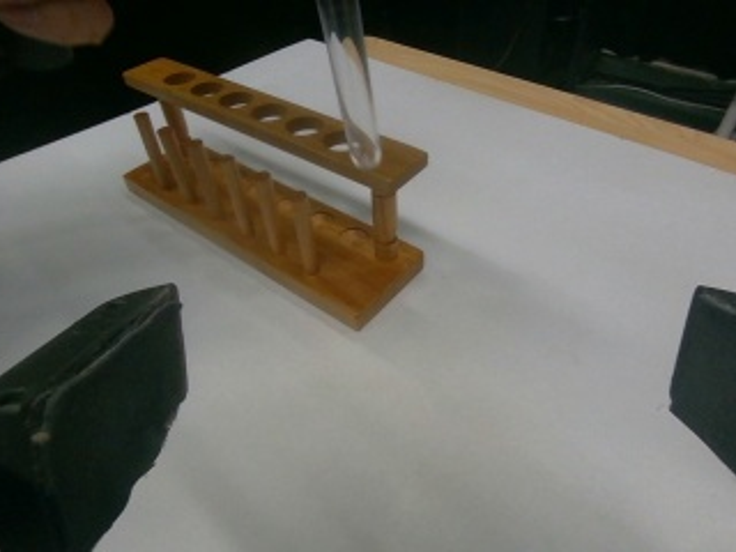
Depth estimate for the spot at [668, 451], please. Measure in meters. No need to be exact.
0.23
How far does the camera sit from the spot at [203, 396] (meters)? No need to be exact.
0.26
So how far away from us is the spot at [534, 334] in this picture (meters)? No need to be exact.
0.28
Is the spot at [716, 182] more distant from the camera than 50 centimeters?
nope
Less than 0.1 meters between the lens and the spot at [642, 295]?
nope
